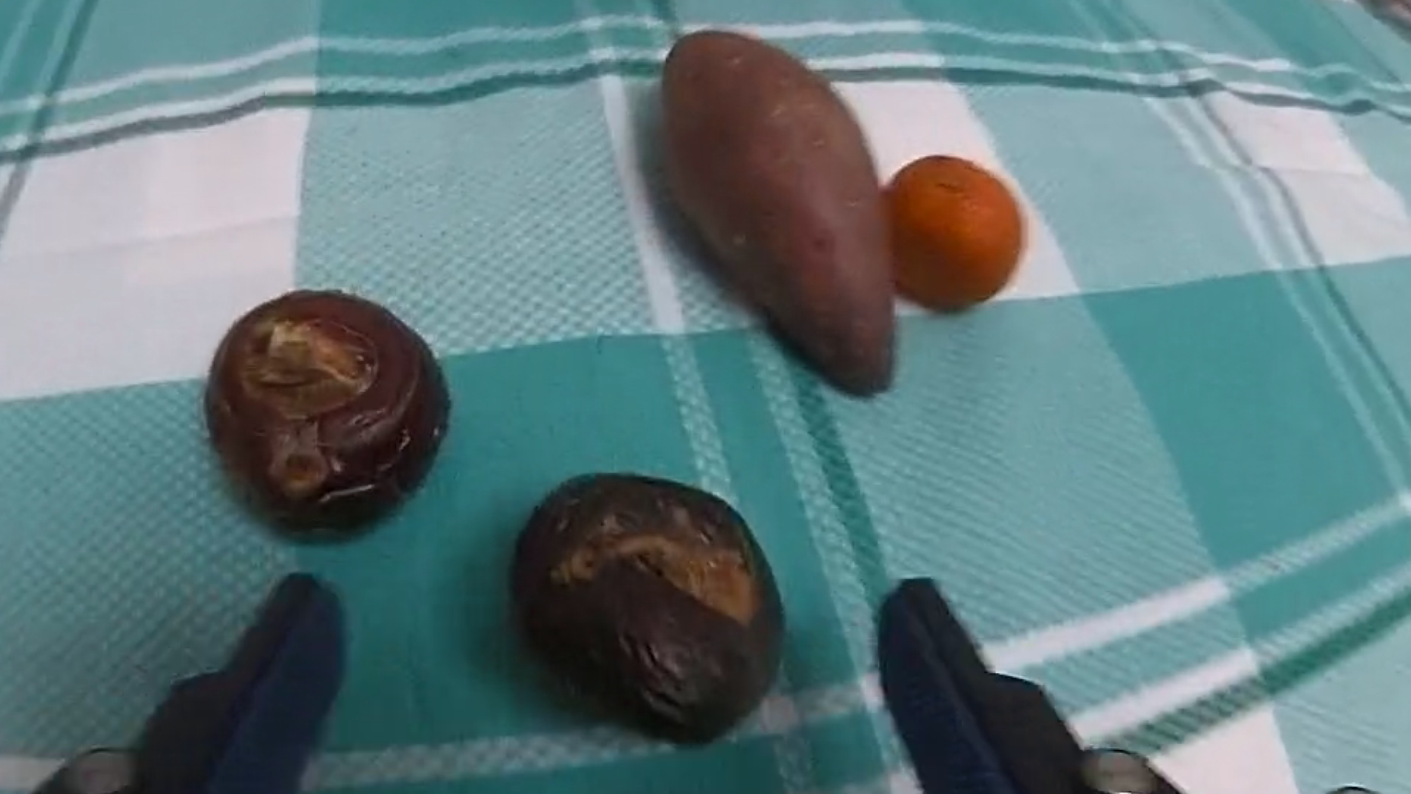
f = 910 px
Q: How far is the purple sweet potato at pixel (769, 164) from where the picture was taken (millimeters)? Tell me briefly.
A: 163 mm, roughly.
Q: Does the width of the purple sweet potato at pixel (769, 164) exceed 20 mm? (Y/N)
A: Y
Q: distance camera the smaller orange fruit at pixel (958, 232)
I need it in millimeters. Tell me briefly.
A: That's 164 mm.
